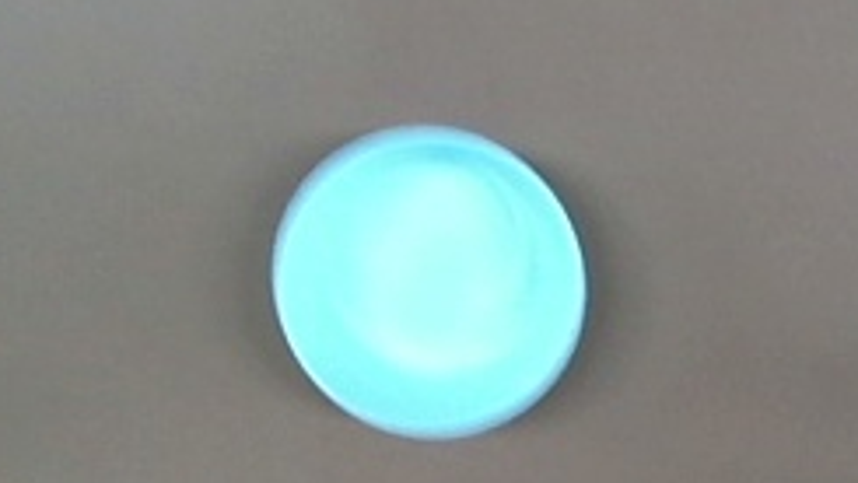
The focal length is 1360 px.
width of the blue bowl	12.5 cm
the blue bowl camera depth	56.0 cm
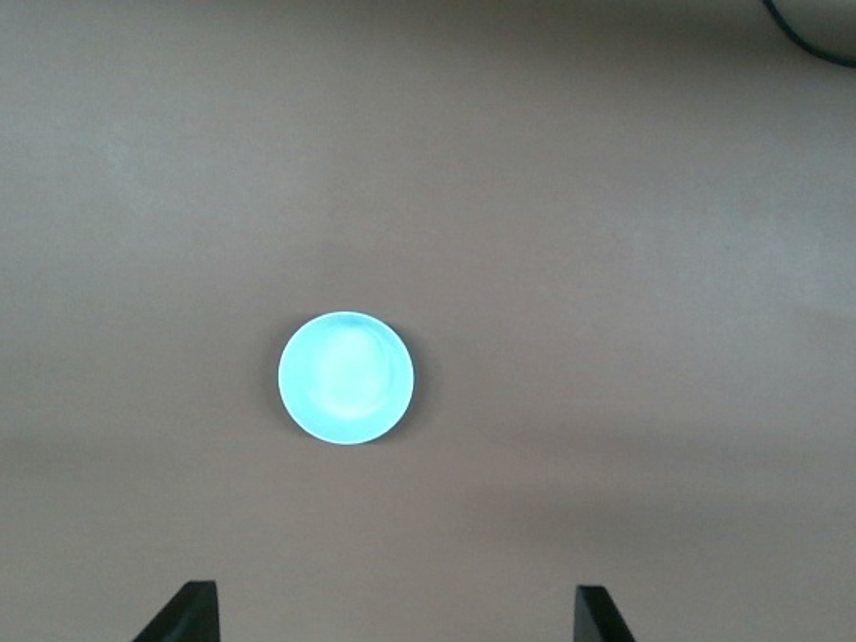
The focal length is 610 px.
the blue bowl camera depth	57.1 cm
